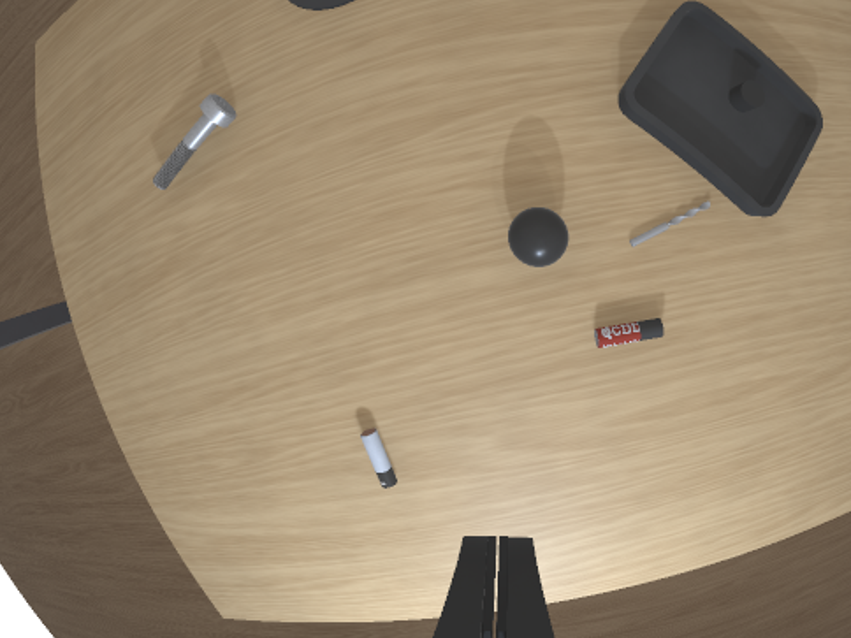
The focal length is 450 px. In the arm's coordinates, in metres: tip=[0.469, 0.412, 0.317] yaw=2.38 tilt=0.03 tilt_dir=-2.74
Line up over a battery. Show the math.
Battery: at (628, 333)
Spot straight below the gripper: (499, 336)
Gap right in the picture: about 0.093 m
Gap up in the picture: about 0.008 m
Picture right, in the arm's axes = (cos(yaw), sin(yaw)) = (cos(2.38), sin(2.38)) = (-0.724, 0.690)
Picture up, in the arm's axes = (-sin(yaw), cos(yaw)) = (-0.690, -0.724)
Move = gap right * picture right + gap up * picture up = 0.093 * (-0.724, 0.690) + 0.008 * (-0.690, -0.724) = (-0.073, 0.058) m
Target = tip + move = (0.469, 0.412) + (-0.073, 0.058) = (0.396, 0.470) m
Distance to move = sqrt((-0.073)^2 + 0.058^2) = 0.093 m
Already lined up (within 0.02 m)? 0.093 >= 0.02, so no
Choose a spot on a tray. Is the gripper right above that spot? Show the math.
Tray: at (709, 115)
Spot straight below the gripper: (499, 336)
Gap right in the picture: about 0.154 m
Gap up in the picture: about 0.175 m
Picture right, in the arm's axes = (cos(yaw), sin(yaw)) = (cos(2.38), sin(2.38)) = (-0.724, 0.690)
Picture up, in the arm's axes = (-sin(yaw), cos(yaw)) = (-0.690, -0.724)
Move = gap right * picture right + gap up * picture up = 0.154 * (-0.724, 0.690) + 0.175 * (-0.690, -0.724) = (-0.232, -0.020) m
Target = tip + move = (0.469, 0.412) + (-0.232, -0.020) = (0.237, 0.392) m
Distance to move = sqrt((-0.232)^2 + (-0.020)^2) = 0.233 m
Lined up (within 0.02 m)? 0.233 >= 0.02, so no
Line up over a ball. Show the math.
Ball: at (538, 236)
Spot straight below the gripper: (499, 336)
Gap right in the picture: about 0.024 m
Gap up in the picture: about 0.074 m
Picture right, in the arm's axes = (cos(yaw), sin(yaw)) = (cos(2.38), sin(2.38)) = (-0.724, 0.690)
Picture up, in the arm's axes = (-sin(yaw), cos(yaw)) = (-0.690, -0.724)
Move = gap right * picture right + gap up * picture up = 0.024 * (-0.724, 0.690) + 0.074 * (-0.690, -0.724) = (-0.068, -0.037) m
Target = tip + move = (0.469, 0.412) + (-0.068, -0.037) = (0.401, 0.375) m
Distance to move = sqrt((-0.068)^2 + (-0.037)^2) = 0.077 m
Already lined up (within 0.02 m)? 0.077 >= 0.02, so no
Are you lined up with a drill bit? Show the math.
Drill bit: at (667, 225)
Spot straight below the gripper: (499, 336)
Gap right in the picture: about 0.119 m
Gap up in the picture: about 0.086 m
Picture right, in the arm's axes = (cos(yaw), sin(yaw)) = (cos(2.38), sin(2.38)) = (-0.724, 0.690)
Picture up, in the arm's axes = (-sin(yaw), cos(yaw)) = (-0.690, -0.724)
Move = gap right * picture right + gap up * picture up = 0.119 * (-0.724, 0.690) + 0.086 * (-0.690, -0.724) = (-0.145, 0.020) m
Target = tip + move = (0.469, 0.412) + (-0.145, 0.020) = (0.324, 0.432) m
Distance to move = sqrt((-0.145)^2 + 0.020^2) = 0.146 m
Lined up (within 0.02 m)? 0.146 >= 0.02, so no
